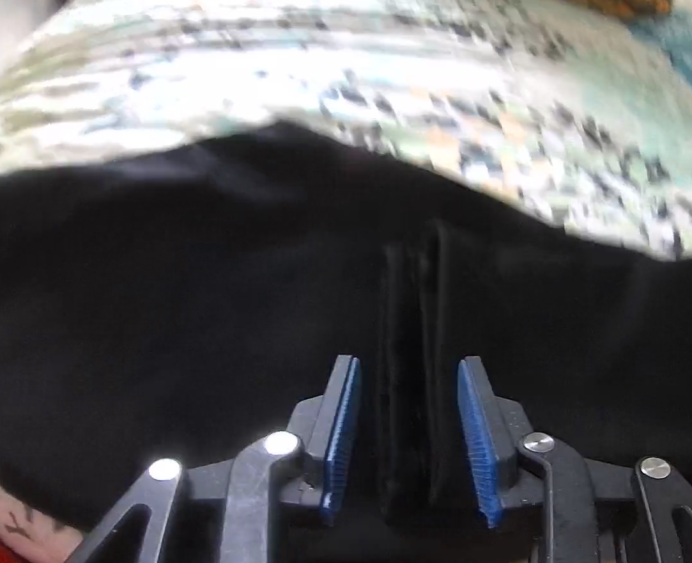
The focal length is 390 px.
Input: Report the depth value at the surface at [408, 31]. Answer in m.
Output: 0.454 m, roughly.
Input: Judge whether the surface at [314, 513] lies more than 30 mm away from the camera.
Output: yes
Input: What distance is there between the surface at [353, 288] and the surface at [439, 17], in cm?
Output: That's roughly 53.5 cm.
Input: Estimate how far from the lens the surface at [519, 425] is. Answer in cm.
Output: The surface at [519, 425] sits about 8.0 cm away.
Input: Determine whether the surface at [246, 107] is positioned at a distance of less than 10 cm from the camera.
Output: no
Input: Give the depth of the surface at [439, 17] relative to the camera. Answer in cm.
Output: The camera is 51.1 cm from the surface at [439, 17].
